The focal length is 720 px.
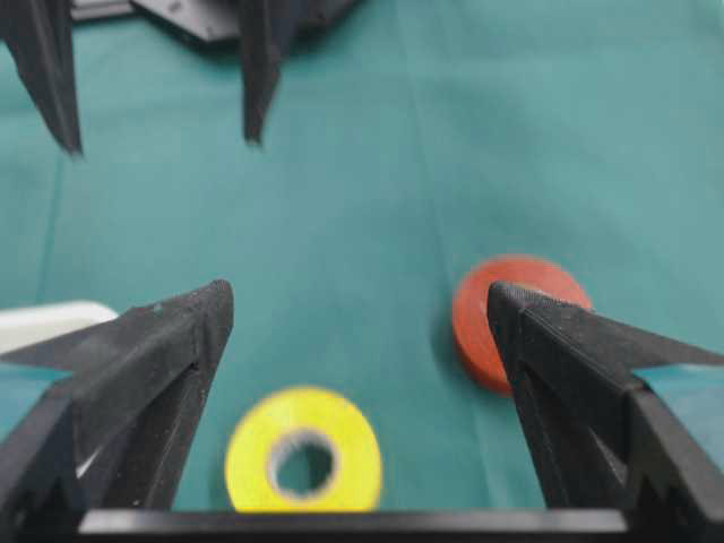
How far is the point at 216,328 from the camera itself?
152 millimetres

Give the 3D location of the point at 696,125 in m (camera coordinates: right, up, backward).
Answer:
(0.227, 0.093, -0.472)

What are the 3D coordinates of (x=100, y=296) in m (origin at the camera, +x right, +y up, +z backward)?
(-0.151, -0.019, -0.434)

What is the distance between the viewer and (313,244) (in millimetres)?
443

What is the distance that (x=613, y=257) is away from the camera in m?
0.42

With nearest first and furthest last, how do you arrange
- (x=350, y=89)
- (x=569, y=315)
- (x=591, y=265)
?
(x=569, y=315) → (x=591, y=265) → (x=350, y=89)

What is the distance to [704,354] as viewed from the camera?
4.29 inches

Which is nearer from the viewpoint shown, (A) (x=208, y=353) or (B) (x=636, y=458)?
(B) (x=636, y=458)

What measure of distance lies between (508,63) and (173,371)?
1.453 ft

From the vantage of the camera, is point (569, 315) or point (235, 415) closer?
point (569, 315)

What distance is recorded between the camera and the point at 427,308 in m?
0.41

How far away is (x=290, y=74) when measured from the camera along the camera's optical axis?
52.2cm

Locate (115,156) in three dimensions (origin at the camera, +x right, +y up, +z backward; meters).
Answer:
(-0.161, 0.075, -0.493)

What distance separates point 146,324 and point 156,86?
1.434 ft

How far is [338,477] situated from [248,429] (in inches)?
2.08

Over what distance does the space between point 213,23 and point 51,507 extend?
1.606 ft

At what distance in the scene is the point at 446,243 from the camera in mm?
436

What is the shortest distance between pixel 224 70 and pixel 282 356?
23.7 centimetres

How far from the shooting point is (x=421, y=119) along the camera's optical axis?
490 mm

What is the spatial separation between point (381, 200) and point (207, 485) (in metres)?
0.20

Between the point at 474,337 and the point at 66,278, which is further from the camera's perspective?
the point at 66,278

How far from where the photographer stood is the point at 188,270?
439 mm

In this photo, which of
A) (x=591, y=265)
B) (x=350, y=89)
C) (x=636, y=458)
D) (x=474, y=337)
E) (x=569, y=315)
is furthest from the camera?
(x=350, y=89)
